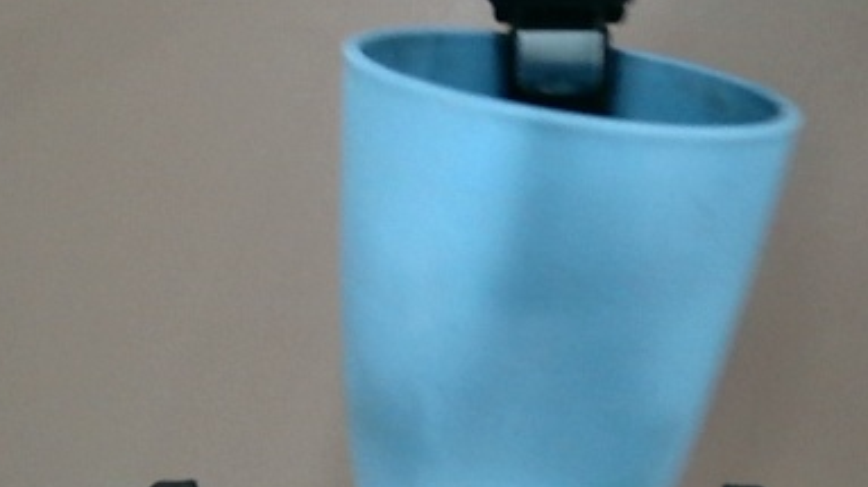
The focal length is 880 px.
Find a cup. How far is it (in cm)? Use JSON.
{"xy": [549, 263], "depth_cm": 20.3}
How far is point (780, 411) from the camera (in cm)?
57.3
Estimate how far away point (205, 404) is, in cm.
56.3
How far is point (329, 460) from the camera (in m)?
0.559
